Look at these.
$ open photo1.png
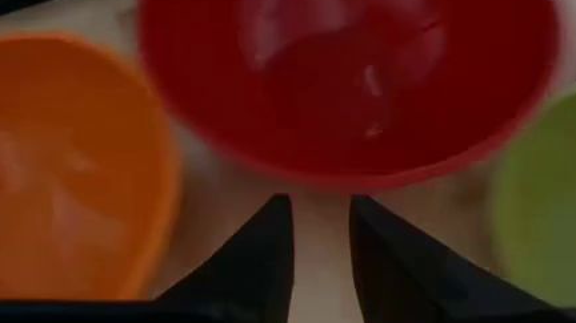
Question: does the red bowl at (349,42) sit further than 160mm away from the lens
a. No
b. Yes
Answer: b. Yes

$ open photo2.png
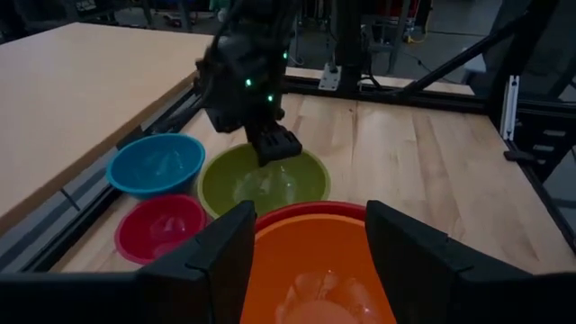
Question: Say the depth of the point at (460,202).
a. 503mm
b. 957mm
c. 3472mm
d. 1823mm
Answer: a. 503mm

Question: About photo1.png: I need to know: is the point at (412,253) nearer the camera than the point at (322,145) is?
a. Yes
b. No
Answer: a. Yes

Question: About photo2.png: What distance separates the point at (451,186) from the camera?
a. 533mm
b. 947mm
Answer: a. 533mm

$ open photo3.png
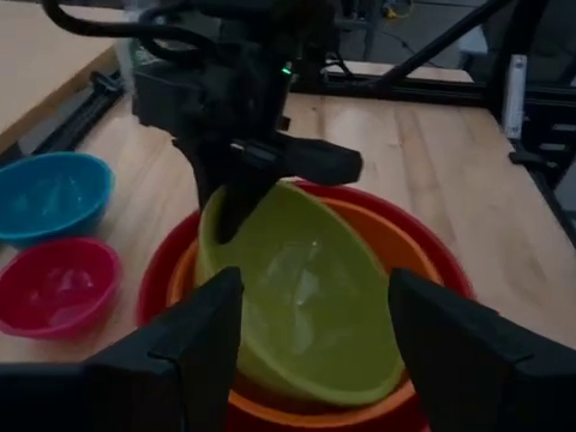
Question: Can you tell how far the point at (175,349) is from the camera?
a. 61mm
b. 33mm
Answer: a. 61mm

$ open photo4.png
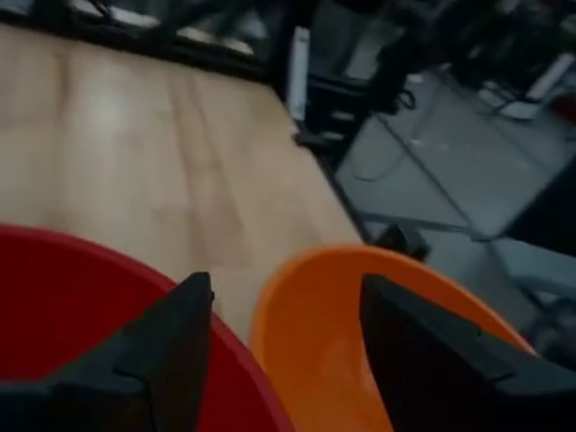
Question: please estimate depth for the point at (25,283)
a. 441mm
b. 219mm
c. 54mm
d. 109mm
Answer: b. 219mm

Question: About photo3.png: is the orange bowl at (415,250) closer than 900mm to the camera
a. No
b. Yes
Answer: b. Yes

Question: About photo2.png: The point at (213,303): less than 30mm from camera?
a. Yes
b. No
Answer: b. No

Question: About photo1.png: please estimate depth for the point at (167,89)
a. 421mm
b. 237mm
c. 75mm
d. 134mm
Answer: b. 237mm

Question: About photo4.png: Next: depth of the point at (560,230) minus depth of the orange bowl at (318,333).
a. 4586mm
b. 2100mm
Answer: b. 2100mm

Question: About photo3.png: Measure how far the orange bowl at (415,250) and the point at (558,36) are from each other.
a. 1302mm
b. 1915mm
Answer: b. 1915mm

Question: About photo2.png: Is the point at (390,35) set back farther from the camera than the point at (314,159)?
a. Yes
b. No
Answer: a. Yes

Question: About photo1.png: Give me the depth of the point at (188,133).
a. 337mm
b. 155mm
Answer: a. 337mm

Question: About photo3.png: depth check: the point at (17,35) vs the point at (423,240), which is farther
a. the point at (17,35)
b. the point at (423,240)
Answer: a. the point at (17,35)

